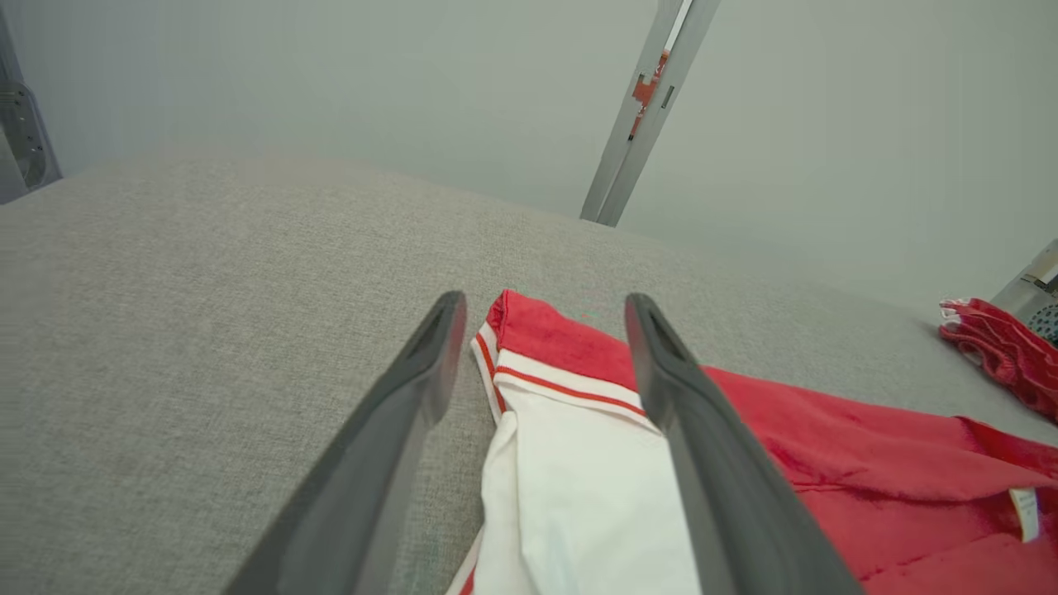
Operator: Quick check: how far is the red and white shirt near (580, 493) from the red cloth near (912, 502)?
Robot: Roughly 21.6 cm.
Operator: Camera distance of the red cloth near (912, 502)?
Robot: Roughly 22.7 cm.
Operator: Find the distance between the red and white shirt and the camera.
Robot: Roughly 17.2 cm.
